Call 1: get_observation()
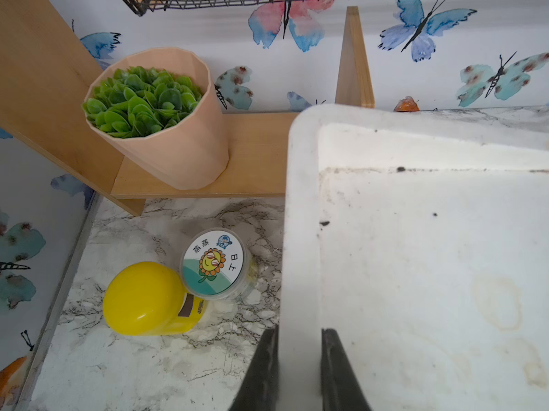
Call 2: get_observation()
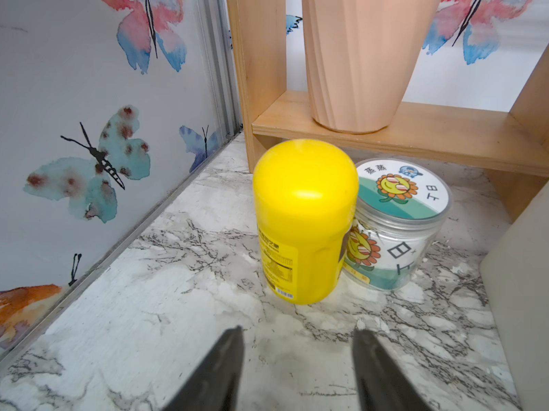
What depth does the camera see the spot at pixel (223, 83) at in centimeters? The spot at pixel (223, 83) sits about 48.1 centimetres away.
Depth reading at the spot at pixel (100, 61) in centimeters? I'd estimate 28.2 centimetres.
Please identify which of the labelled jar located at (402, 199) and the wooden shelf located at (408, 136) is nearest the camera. The closer one is the labelled jar.
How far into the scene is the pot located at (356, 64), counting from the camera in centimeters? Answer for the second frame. About 21.0 centimetres.
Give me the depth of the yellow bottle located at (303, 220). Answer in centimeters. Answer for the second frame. Roughly 13.2 centimetres from the viewpoint.
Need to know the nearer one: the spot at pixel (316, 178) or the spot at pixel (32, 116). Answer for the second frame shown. The spot at pixel (316, 178) sits closer.
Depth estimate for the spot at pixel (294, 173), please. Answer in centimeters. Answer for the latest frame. Somewhere near 13.9 centimetres.
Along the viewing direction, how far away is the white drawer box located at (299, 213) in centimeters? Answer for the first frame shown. 9.6 centimetres from the camera.
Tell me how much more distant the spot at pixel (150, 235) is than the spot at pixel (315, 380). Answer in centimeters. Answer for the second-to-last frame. Estimated 33.7 centimetres.
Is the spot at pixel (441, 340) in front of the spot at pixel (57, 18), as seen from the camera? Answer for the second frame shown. yes
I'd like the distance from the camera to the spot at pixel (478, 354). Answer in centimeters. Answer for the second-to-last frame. 9.8 centimetres or so.
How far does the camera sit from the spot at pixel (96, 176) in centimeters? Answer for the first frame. I'd say 34.7 centimetres.
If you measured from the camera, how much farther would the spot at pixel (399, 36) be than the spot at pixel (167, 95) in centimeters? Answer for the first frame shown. The spot at pixel (399, 36) is farther by 10.5 centimetres.
